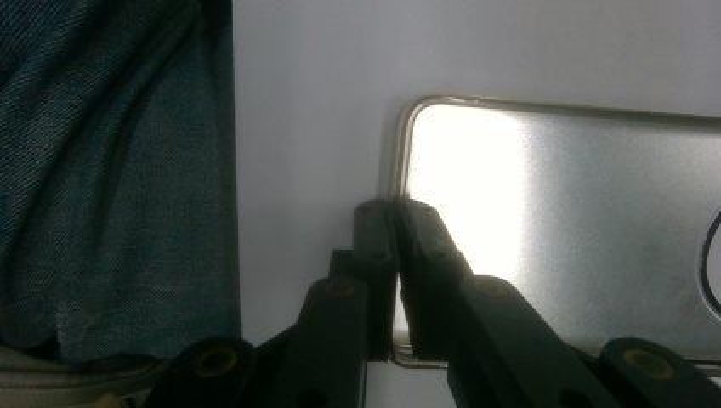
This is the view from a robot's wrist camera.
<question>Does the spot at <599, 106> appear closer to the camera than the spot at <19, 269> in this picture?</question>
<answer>Yes</answer>
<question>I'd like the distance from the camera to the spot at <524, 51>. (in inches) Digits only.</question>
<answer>4.1</answer>
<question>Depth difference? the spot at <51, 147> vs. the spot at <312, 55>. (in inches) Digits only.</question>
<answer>1.7</answer>
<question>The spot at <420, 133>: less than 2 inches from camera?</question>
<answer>No</answer>
